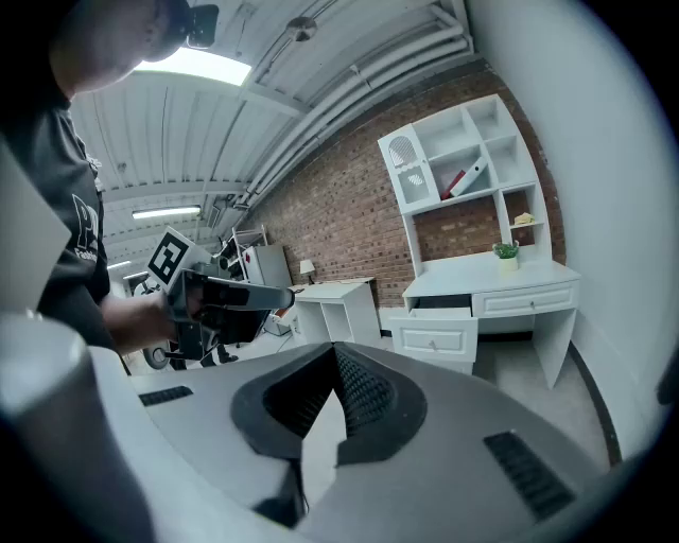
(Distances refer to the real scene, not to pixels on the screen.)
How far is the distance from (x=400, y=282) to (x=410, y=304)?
65.7cm

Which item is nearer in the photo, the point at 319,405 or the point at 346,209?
the point at 319,405

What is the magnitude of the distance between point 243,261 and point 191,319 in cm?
285.9

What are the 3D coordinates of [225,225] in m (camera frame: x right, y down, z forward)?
(-2.986, -1.104, 3.779)

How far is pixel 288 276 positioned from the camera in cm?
271.0

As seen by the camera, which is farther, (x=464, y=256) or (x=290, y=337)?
(x=290, y=337)

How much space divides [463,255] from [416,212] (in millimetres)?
555

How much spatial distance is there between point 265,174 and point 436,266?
2632 millimetres

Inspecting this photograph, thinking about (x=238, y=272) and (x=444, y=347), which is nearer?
(x=444, y=347)

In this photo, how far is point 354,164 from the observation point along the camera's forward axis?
1.614 metres

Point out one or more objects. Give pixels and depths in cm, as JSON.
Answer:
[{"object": "open drawer", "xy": [435, 338], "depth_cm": 59.5}]

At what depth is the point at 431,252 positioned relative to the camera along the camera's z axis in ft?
4.393

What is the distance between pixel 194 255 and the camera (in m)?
0.160

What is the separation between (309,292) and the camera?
1.812 m

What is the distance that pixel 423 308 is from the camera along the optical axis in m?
1.079

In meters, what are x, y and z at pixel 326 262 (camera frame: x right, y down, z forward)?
(-0.132, -0.050, 2.210)

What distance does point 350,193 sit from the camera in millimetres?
1734

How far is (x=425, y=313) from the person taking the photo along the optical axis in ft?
2.950
